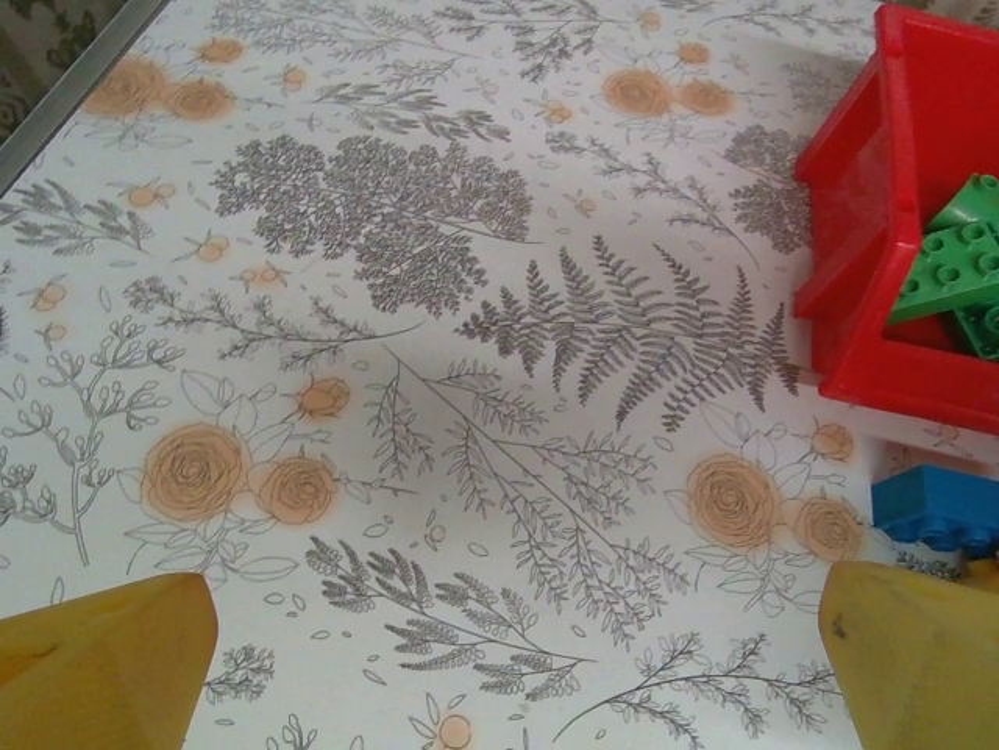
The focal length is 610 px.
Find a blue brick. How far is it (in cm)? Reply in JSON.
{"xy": [945, 508], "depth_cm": 22.5}
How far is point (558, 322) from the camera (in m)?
0.281
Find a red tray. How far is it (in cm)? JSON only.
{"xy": [910, 141], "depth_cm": 24.0}
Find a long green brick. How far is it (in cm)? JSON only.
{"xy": [956, 269], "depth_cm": 26.3}
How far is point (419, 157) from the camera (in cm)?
31.6
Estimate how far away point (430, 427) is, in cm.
25.3
